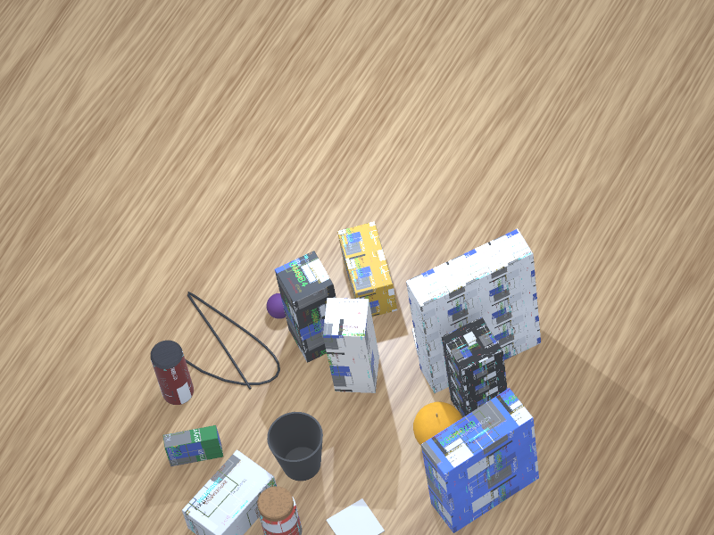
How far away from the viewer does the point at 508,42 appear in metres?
5.20

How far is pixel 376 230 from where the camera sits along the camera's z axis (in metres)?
4.93

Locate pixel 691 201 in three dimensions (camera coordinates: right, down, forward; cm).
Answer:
(56.1, -11.2, 500.5)

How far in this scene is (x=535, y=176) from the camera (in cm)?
505.8

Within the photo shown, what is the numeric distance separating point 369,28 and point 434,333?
75.8 cm

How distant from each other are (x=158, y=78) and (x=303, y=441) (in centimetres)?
78.1

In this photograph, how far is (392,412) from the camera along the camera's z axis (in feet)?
15.94

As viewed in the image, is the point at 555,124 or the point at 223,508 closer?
the point at 223,508

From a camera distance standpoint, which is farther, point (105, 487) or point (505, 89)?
point (505, 89)

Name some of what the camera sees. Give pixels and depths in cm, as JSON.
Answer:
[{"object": "cup", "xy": [296, 444], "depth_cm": 483.2}]

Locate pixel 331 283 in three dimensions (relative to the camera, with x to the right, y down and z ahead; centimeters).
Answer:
(-4.1, 2.6, 475.6)

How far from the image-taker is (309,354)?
4900mm

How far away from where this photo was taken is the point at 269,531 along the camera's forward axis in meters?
4.70

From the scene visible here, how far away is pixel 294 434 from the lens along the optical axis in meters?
4.81

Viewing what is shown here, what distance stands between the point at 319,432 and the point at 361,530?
0.17 metres

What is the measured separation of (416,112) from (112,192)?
54.0 cm

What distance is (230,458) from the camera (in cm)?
476.6
